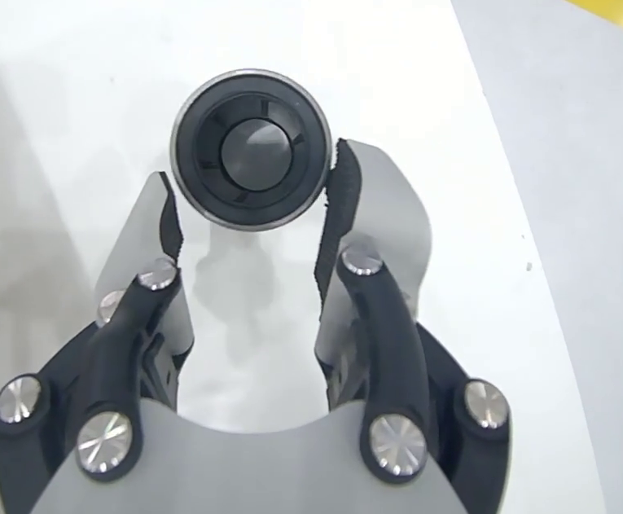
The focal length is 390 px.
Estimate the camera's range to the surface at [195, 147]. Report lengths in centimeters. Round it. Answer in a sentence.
The distance between the lens and the surface at [195, 147] is 11 cm.
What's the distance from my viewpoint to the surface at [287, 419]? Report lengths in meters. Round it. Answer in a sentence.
In this image, the depth of the surface at [287, 419] is roughly 0.22 m.
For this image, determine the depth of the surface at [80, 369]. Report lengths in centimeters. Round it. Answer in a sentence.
Seen from the camera, the surface at [80, 369] lies at a depth of 7 cm.
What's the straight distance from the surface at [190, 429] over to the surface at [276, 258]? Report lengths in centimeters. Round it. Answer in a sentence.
A string stretched from the surface at [190, 429] to the surface at [276, 258] would measure 13 cm.
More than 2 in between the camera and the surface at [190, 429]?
Yes
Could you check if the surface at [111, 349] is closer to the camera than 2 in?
No
